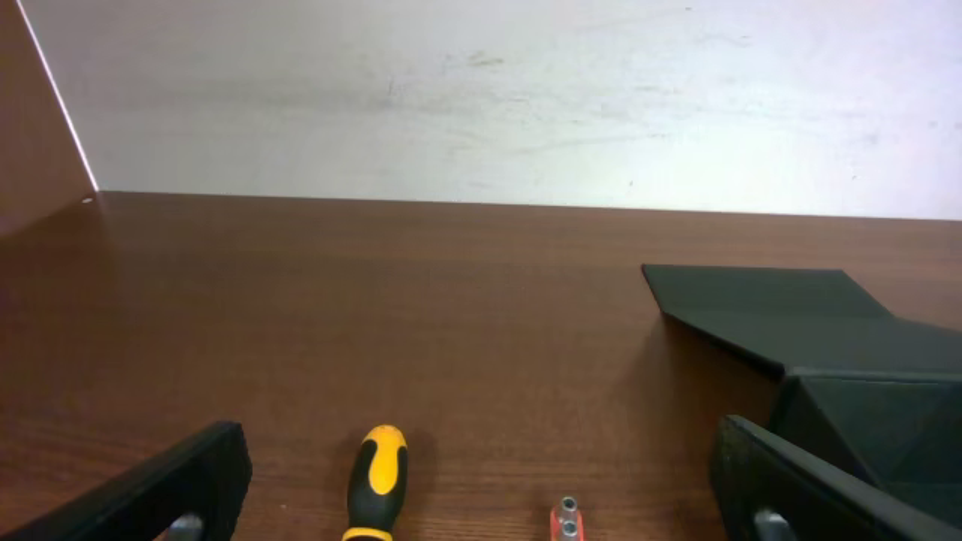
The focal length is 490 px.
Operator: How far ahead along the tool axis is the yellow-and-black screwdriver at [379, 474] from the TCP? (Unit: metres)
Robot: Around 0.11 metres to go.
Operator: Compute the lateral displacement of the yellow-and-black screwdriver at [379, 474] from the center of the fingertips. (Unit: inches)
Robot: For the yellow-and-black screwdriver at [379, 474]: 2 inches to the left.
